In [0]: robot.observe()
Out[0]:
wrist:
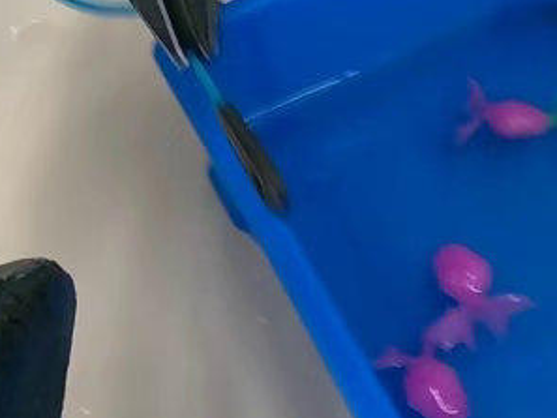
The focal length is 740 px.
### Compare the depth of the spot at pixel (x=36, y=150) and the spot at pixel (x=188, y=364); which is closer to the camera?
spot at pixel (x=188, y=364)

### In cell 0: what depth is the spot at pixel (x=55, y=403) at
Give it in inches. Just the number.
3.4

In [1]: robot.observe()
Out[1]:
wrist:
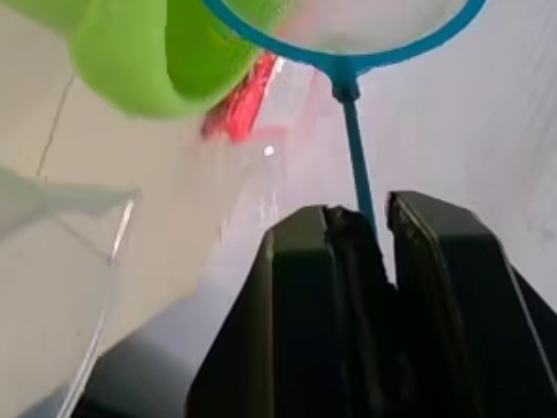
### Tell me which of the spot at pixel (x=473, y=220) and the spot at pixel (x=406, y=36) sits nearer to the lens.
spot at pixel (x=473, y=220)

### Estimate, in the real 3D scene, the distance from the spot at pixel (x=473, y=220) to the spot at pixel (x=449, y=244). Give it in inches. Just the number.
0.3

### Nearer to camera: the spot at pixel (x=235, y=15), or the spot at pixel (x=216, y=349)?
spot at pixel (x=216, y=349)

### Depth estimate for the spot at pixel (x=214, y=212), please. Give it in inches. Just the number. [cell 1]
23.8

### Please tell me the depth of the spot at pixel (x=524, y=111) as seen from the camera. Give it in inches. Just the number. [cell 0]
11.5

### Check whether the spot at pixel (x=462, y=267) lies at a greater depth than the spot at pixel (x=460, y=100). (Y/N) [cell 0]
N

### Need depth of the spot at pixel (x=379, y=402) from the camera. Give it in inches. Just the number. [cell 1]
2.5

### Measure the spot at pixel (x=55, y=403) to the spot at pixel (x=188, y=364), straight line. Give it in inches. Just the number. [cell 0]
7.9

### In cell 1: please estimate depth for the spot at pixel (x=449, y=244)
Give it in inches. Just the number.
2.9

